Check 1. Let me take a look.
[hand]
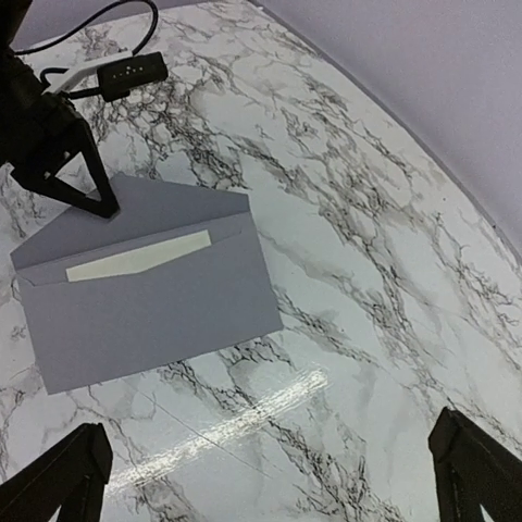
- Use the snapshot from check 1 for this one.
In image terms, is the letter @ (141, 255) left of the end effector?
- Yes
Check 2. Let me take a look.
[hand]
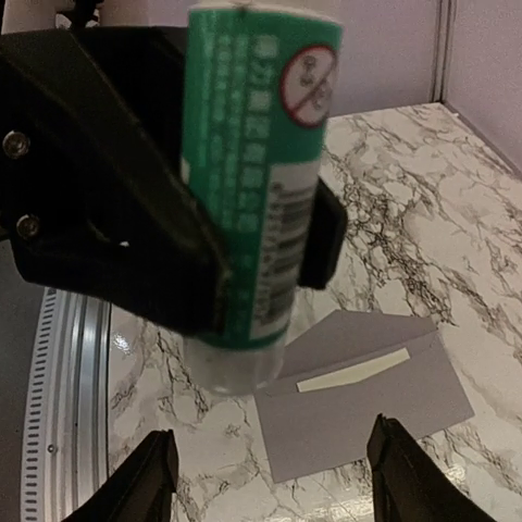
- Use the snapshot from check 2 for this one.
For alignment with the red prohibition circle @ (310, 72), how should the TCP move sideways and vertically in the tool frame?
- Translate 0.4 centimetres right and 9.0 centimetres up.
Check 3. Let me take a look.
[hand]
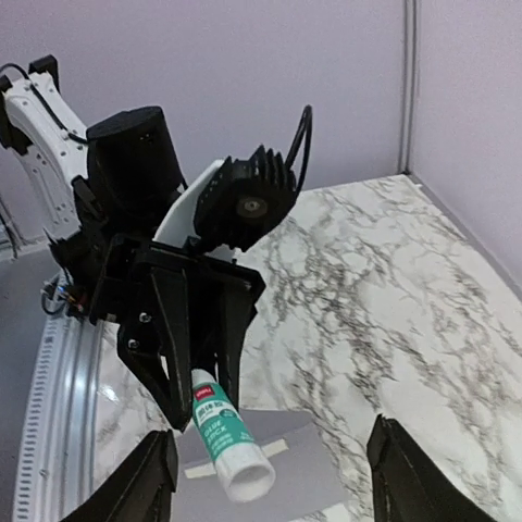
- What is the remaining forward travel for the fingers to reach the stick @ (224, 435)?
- The stick @ (224, 435): 2.8 centimetres.
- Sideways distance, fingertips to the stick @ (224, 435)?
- Around 1.5 centimetres left.
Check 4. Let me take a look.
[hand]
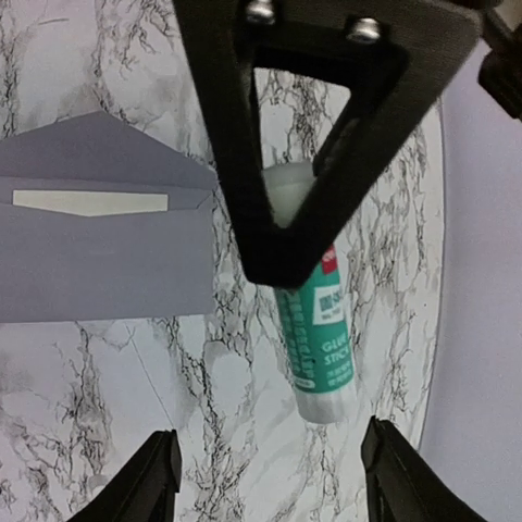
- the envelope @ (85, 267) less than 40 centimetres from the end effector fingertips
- Yes
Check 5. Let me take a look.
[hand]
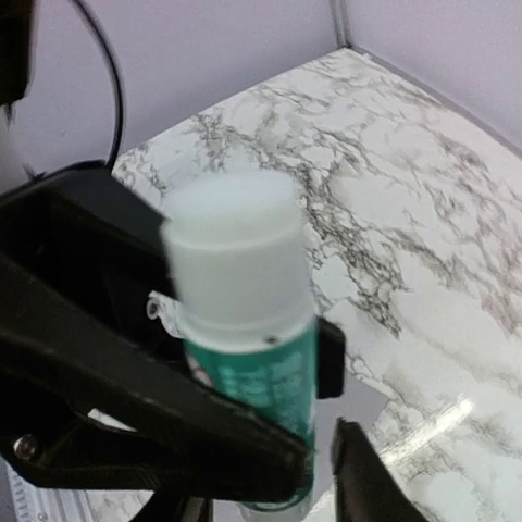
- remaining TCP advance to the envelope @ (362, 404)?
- 17.5 centimetres along the approach axis.
